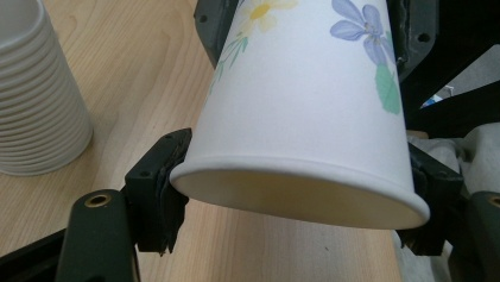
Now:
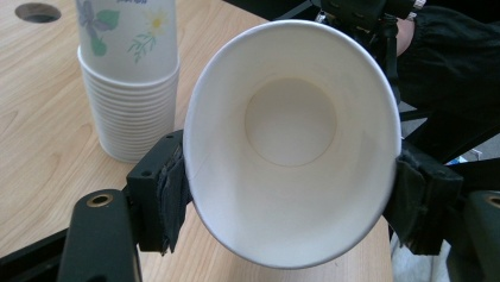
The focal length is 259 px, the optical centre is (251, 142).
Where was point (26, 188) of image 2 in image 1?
out of view
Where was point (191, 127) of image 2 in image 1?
moved
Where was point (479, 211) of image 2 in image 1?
on the gripper
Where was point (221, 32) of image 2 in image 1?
out of view
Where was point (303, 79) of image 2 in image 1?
out of view
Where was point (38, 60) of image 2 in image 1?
out of view
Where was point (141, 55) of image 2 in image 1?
out of view
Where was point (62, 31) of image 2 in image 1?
out of view
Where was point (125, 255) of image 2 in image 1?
on the gripper
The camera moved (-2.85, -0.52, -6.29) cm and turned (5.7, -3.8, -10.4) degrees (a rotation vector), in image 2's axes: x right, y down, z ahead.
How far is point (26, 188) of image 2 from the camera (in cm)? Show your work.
Match in image 1: out of view, so can't triangulate
Estimated depth ≈ 21.5 cm
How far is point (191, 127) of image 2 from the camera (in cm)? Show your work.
Match in image 1: it moved, so can't triangulate
Estimated depth ≈ 8.6 cm
